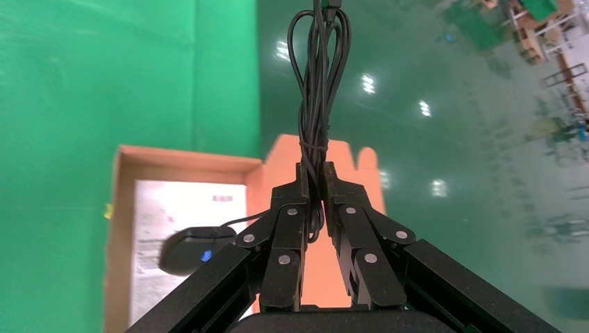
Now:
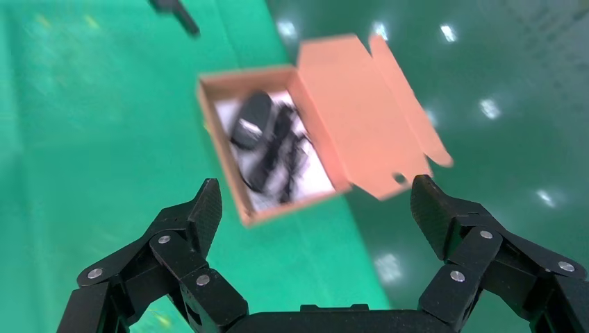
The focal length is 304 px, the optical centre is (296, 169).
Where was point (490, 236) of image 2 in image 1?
on the gripper
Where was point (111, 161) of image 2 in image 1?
out of view
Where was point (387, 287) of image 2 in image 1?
out of view
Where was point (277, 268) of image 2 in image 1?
out of view
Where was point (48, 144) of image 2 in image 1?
out of view
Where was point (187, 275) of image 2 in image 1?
on the gripper
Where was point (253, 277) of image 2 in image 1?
out of view
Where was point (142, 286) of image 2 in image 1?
on the gripper
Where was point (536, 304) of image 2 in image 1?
on the gripper
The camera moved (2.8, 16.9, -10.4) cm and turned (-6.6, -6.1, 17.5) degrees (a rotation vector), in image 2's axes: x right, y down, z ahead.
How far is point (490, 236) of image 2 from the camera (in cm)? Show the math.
In image 1: it moves with the camera, so can't triangulate
Depth by eye ~ 9.8 cm
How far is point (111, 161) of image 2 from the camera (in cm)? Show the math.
In image 1: out of view, so can't triangulate
Depth by eye ~ 41.1 cm
